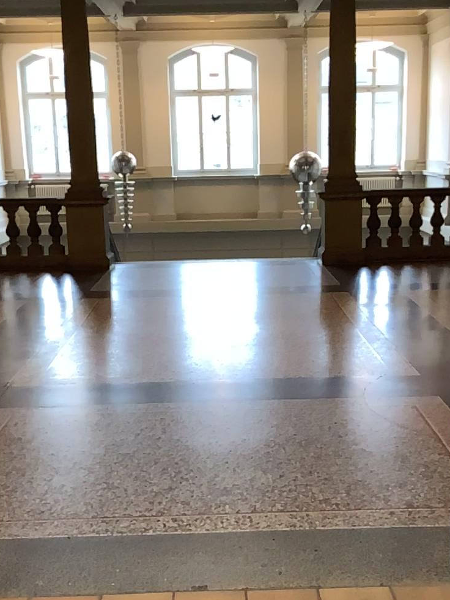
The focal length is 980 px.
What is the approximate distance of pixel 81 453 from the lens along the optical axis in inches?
190

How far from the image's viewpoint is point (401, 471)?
4.50m

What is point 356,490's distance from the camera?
4.28 metres

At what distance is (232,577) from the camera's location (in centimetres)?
344

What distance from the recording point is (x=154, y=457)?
4729 millimetres
